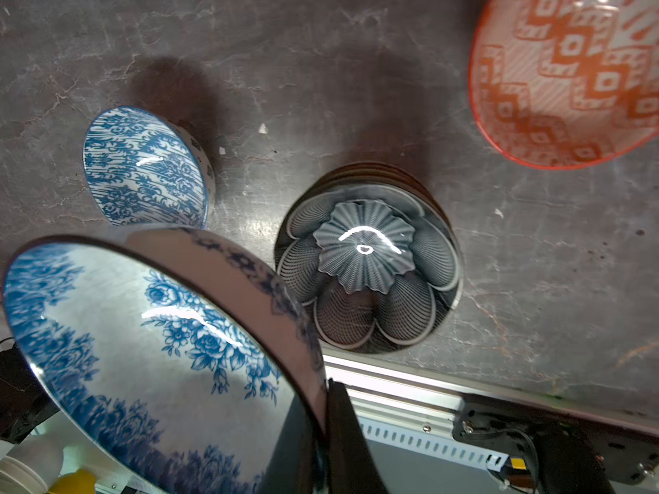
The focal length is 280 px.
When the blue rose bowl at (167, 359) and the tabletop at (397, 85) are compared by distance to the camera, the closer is the blue rose bowl.
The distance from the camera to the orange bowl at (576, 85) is 192 mm.
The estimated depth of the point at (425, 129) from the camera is 229 mm.
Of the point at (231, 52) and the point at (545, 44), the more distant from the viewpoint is the point at (231, 52).
